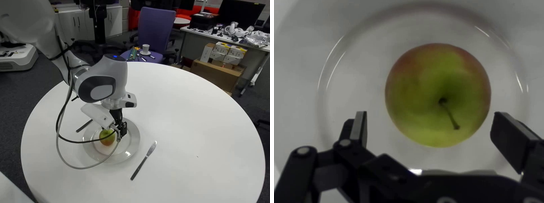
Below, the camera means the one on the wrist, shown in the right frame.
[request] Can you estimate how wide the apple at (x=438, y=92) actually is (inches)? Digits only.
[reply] 2.5
